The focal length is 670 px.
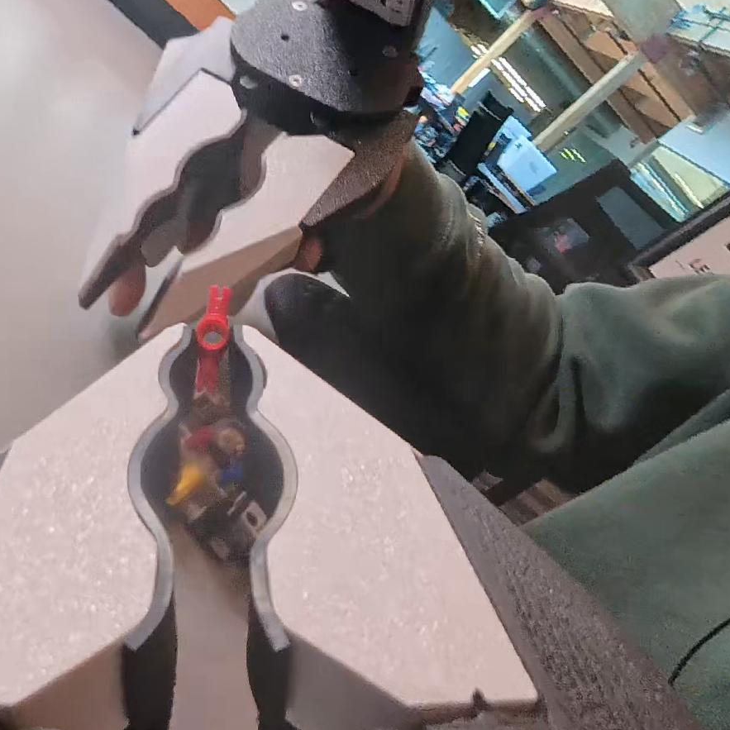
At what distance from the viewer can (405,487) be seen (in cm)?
9.4

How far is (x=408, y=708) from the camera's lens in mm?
65

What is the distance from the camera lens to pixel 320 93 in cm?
24.9

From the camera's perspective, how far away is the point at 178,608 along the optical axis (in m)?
0.188

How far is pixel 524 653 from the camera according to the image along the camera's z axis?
7.3cm

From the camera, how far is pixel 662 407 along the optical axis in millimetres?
399

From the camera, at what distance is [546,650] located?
7.4cm

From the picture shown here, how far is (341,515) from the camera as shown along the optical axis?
8.7cm

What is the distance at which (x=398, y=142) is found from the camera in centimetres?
25.4
